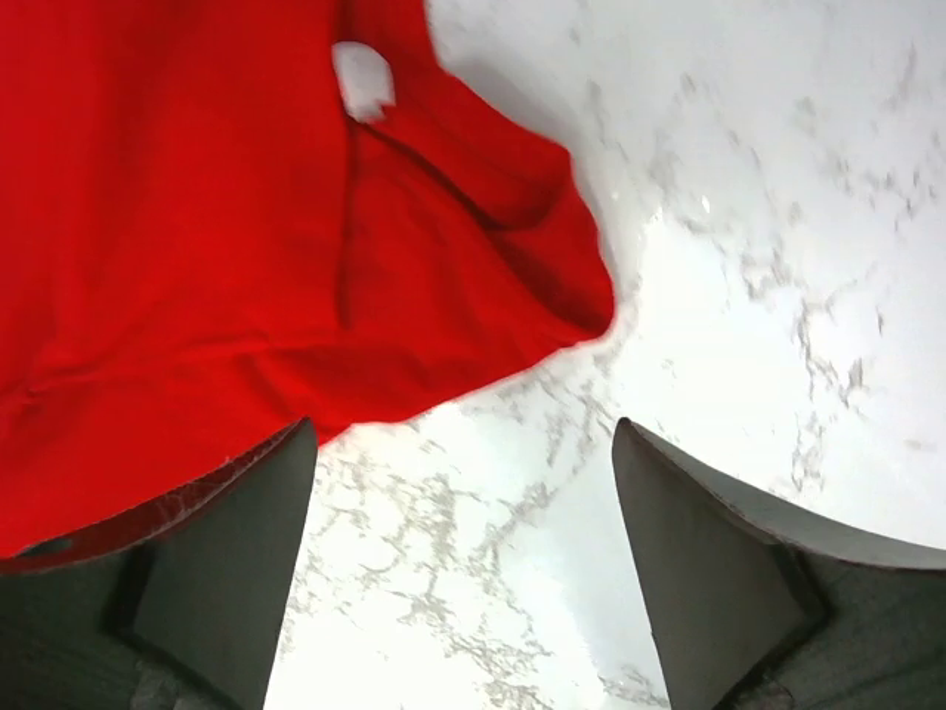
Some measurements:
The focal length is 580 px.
### Looking at the image, is the red t-shirt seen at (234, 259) situated on the gripper's left or right?
Left.

### How far forward, along the gripper's axis, is the red t-shirt from the tips of the jaws? No need to be exact.
Approx. 4 inches.

